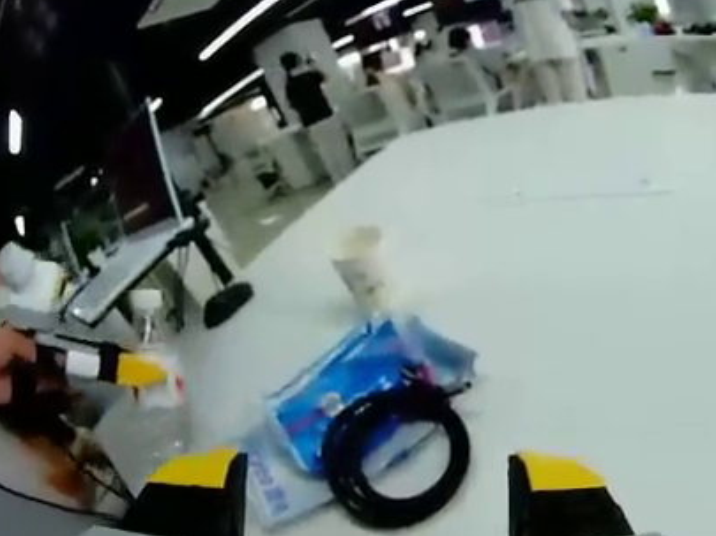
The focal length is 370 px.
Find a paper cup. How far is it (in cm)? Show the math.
Location: (356, 260)
Edges: (338, 273), (382, 268)
Size in the image = sqrt((382 - 338)**2 + (273 - 268)**2) = 44 px
Real size ~ 4.6 cm
Distance = focal length * real size / size in the image = 370 * 4.6 / 44 = 38.7 cm
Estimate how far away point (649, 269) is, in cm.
28.9
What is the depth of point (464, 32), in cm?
242.5
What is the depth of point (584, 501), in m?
0.07
